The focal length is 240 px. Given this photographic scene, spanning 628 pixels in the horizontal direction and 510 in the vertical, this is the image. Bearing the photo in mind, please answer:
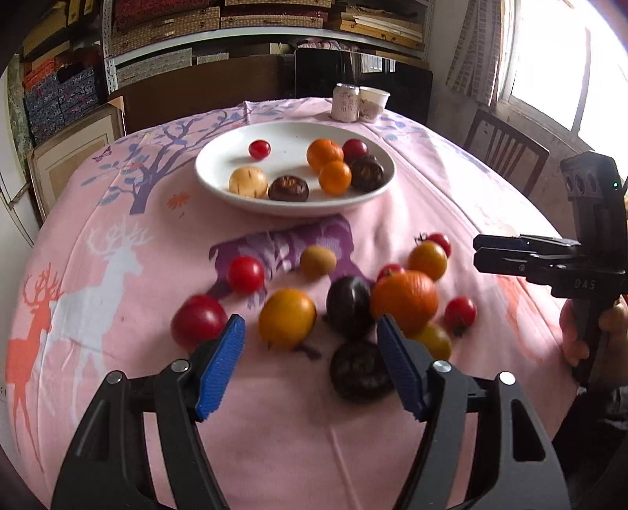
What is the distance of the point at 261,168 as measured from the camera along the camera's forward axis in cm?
30.1

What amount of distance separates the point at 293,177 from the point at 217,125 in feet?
1.133

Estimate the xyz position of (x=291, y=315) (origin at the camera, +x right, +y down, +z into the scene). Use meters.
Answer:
(-0.011, 0.034, 0.143)

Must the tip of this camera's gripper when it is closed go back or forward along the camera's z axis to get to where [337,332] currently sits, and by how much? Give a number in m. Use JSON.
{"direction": "forward", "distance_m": 0.036}

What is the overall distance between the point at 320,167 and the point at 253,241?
0.132 m

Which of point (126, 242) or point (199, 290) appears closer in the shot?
point (199, 290)

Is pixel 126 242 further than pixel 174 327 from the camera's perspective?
Yes

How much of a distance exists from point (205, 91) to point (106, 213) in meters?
0.983

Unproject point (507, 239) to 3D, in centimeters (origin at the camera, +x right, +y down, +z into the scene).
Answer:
(19.1, -1.9, 17.6)

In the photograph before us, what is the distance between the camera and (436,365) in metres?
0.071

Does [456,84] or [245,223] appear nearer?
[245,223]

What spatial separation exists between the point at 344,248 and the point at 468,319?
12.9 centimetres

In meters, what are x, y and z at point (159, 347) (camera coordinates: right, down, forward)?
(-0.112, 0.066, 0.144)

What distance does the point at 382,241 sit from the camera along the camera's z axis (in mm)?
232

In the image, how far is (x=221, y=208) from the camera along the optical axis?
24.7 cm

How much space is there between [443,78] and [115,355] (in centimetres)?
189.8

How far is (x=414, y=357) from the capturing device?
7.9cm

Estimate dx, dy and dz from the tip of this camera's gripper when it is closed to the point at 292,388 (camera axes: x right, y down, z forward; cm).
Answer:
(-1.1, 4.8, 0.7)

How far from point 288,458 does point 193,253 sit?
0.606 feet

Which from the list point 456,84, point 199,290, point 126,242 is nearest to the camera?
point 199,290

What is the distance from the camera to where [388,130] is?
466 mm

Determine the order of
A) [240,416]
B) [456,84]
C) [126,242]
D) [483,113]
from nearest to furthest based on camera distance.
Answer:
[240,416] < [126,242] < [483,113] < [456,84]

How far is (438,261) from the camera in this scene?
179 mm

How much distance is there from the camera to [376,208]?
0.267 meters

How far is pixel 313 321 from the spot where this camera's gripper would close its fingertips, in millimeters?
21

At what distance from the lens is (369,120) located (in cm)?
49.5

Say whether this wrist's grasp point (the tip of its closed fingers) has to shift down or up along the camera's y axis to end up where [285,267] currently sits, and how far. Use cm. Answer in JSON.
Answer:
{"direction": "up", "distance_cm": 2.7}
